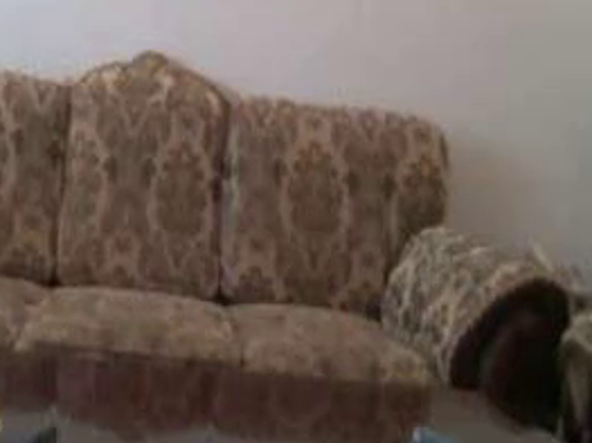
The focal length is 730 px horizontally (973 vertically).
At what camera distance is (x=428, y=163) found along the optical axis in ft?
8.45

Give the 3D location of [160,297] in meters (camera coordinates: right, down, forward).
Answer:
(-0.420, 0.175, 2.227)

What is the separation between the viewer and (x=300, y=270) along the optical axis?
2455 mm

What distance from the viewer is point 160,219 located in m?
2.41

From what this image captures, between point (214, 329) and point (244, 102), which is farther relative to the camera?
point (244, 102)

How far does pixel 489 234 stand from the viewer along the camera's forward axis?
2.92m

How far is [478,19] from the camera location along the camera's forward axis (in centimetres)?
290.5

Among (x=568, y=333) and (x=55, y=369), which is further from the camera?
(x=568, y=333)

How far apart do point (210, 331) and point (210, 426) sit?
790 millimetres

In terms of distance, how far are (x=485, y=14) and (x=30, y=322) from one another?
1.93m

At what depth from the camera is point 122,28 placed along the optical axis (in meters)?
2.68

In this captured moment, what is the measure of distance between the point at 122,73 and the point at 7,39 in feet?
1.65

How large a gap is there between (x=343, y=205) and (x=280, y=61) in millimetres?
550

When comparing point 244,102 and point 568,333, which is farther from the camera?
point 244,102

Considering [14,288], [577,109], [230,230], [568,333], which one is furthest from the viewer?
[577,109]

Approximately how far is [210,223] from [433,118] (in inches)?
38.05

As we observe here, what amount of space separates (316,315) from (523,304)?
61.6 centimetres

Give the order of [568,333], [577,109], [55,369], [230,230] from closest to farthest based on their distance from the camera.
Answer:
[55,369] < [568,333] < [230,230] < [577,109]

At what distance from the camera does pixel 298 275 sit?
2453 millimetres

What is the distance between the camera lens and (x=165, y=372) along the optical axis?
141.4 cm

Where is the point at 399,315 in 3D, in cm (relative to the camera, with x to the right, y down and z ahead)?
(31.0, 21.8, 234.6)

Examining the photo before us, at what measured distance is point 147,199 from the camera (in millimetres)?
2407

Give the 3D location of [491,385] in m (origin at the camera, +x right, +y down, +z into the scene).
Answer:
(0.498, 0.319, 2.001)
